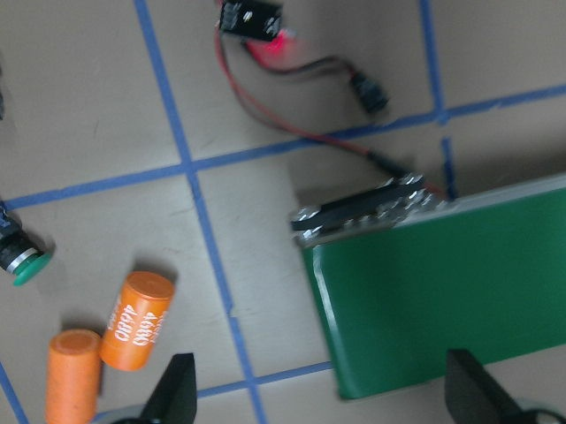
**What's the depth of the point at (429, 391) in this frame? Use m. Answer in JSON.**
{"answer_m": 0.459}

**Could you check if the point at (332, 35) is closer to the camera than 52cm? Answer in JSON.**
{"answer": true}

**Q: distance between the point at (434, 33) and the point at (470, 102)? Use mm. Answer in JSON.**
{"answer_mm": 71}

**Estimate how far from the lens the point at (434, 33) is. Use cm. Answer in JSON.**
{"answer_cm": 36.5}

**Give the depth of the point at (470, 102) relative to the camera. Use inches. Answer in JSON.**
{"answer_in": 15.0}

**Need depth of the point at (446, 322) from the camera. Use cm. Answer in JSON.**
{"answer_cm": 35.4}

